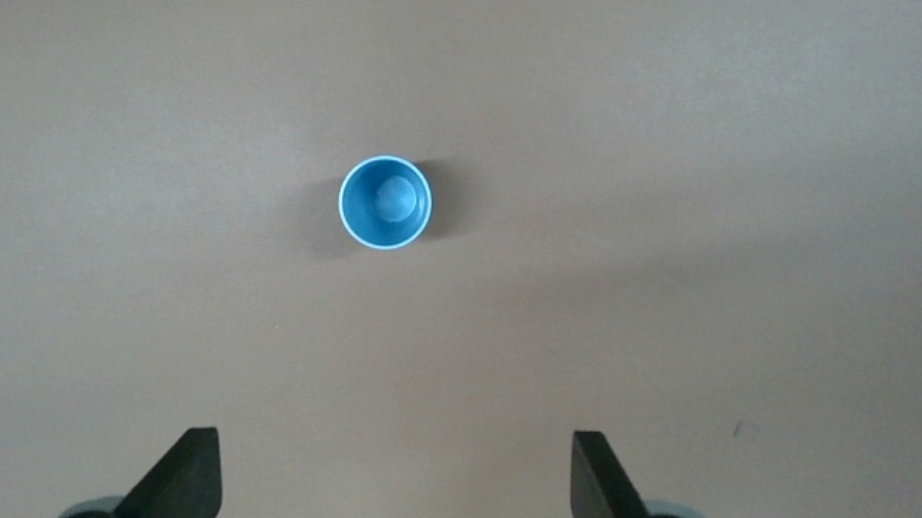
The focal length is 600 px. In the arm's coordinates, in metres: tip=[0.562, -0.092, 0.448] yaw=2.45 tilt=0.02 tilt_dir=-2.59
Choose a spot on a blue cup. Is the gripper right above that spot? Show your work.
Blue cup: at (386, 196)
Spot straight below the gripper: (420, 273)
Offset right in the image: about -0.032 m
Offset up in the image: about 0.080 m
Image right, in the arm's axes = (cos(yaw), sin(yaw)) = (cos(2.45), sin(2.45)) = (-0.770, 0.638)
Image up, in the arm's axes = (-sin(yaw), cos(yaw)) = (-0.638, -0.770)
Move = offset right * image right + offset up * image up = -0.032 * (-0.770, 0.638) + 0.080 * (-0.638, -0.770) = (-0.026, -0.082) m
Goal = tip + move = (0.562, -0.092) + (-0.026, -0.082) = (0.536, -0.174) m
Distance to move = sqrt((-0.026)^2 + (-0.082)^2) = 0.086 m
Lined up (within 0.02 m)? 0.086 >= 0.02, so no
